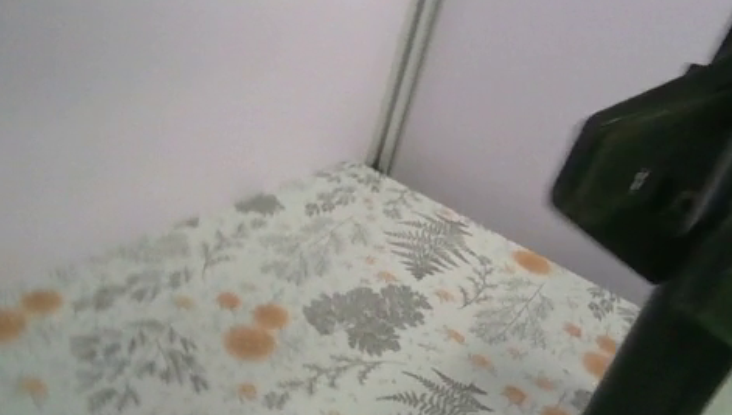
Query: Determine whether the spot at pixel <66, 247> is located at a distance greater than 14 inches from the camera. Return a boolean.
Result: True
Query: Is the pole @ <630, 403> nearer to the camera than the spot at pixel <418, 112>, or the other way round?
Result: pole @ <630, 403>
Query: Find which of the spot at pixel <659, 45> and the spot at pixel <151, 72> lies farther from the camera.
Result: spot at pixel <659, 45>
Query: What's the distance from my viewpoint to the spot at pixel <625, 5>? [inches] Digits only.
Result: 28.1
